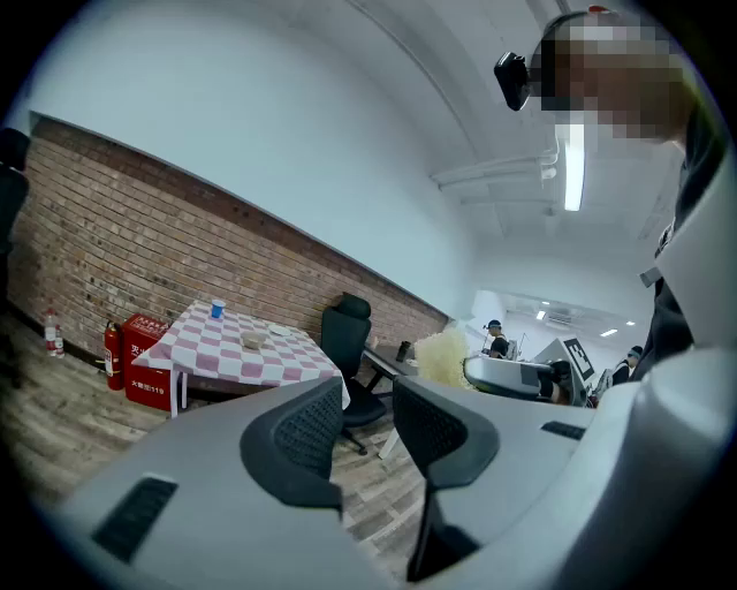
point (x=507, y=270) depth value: 2591 millimetres
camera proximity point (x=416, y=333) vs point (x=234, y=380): point (x=234, y=380)
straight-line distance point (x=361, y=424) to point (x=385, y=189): 1952 millimetres
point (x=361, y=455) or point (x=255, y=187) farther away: point (x=361, y=455)
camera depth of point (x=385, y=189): 1484 millimetres
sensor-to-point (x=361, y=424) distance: 1066 millimetres
